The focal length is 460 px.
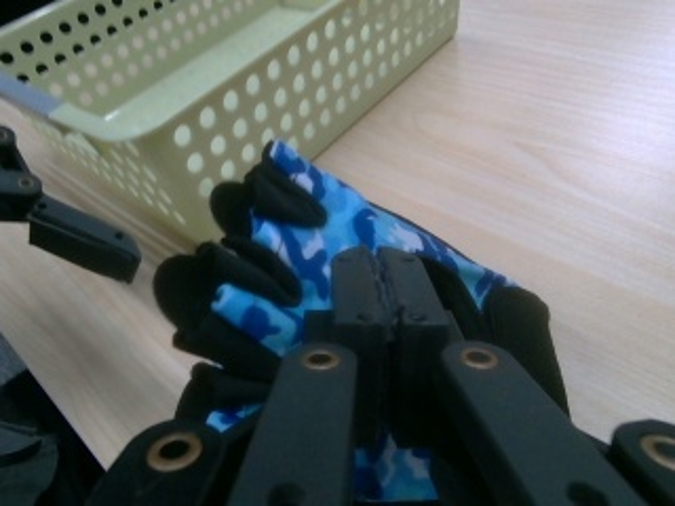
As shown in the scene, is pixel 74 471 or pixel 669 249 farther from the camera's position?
pixel 74 471

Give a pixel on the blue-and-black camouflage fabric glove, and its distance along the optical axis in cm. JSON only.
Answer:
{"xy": [311, 251], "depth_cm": 12.3}

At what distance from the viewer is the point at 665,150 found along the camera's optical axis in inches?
9.78

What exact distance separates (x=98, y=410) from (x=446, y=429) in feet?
0.597

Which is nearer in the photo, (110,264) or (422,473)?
(422,473)

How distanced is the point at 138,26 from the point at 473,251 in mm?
316

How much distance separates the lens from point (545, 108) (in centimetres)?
28.8

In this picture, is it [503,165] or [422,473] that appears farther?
[503,165]

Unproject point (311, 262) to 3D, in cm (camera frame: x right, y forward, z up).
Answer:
(-0.7, 12.0, -0.3)

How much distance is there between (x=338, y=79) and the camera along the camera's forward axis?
0.269 metres

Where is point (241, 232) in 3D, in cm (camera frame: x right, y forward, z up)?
(-2.8, 13.1, 0.6)

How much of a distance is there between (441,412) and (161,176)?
176 millimetres

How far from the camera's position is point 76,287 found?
25.0cm

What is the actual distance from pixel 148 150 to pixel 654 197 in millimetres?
240

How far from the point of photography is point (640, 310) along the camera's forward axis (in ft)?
0.628

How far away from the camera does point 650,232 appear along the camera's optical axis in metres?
0.216

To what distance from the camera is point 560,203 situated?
0.772 feet

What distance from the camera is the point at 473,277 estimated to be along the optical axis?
0.130 metres
